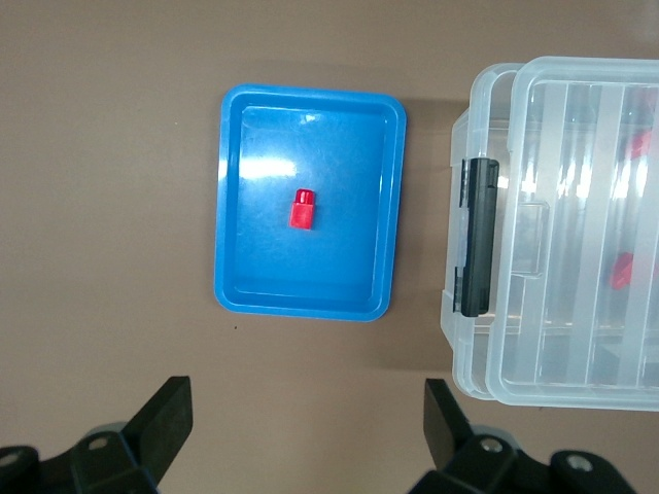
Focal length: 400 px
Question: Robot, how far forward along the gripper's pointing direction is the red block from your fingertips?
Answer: Close to 16.6 in.

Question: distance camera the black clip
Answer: Maybe 17.5 in.

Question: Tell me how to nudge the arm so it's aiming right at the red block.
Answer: 1.2 in to the left and 3.4 in up to line up with the red block.

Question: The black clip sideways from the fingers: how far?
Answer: Approximately 6.7 in to the right.

